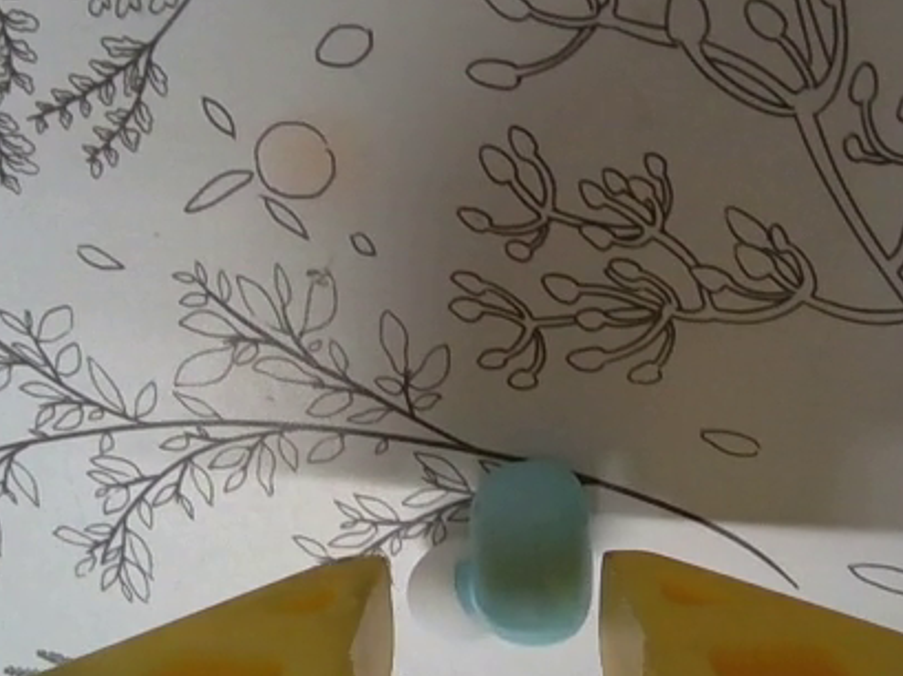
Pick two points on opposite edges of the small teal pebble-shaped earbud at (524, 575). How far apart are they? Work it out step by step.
Physical size ≈ 2.0 cm
Endpoints: (524, 460), (524, 643)
Apparent size = 643 - 460 = 183 px
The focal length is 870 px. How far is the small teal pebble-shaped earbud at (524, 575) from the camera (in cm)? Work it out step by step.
Depth = focal length · physical size / apparent size = 870 · 2.0 / 183 = 9.5 cm
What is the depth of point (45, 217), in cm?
10.1
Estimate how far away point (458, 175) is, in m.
0.093
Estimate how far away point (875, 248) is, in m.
0.090
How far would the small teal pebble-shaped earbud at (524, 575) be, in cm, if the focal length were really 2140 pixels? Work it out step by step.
Depth = focal length · physical size / apparent size = 2140 · 2.0 / 183 = 23.4 cm
